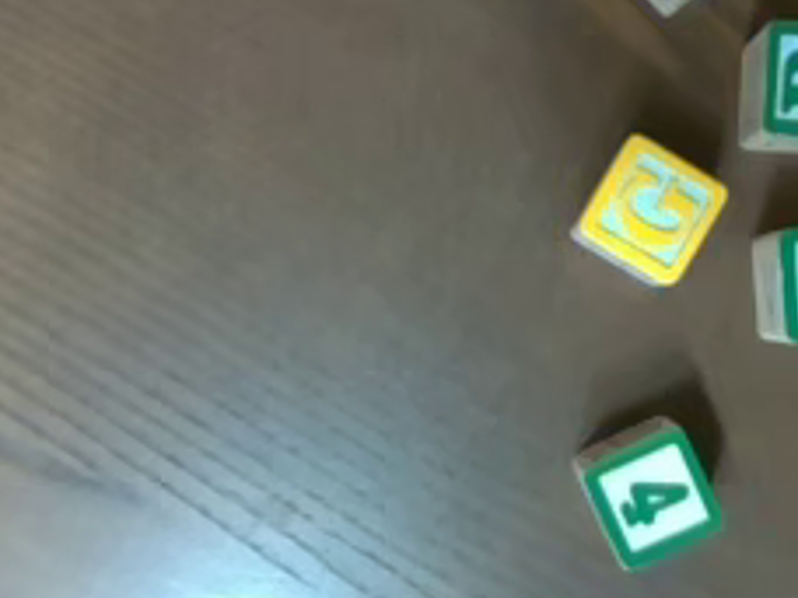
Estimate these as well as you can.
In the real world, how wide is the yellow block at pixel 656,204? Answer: 3.0 centimetres
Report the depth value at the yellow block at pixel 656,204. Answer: 29.8 centimetres
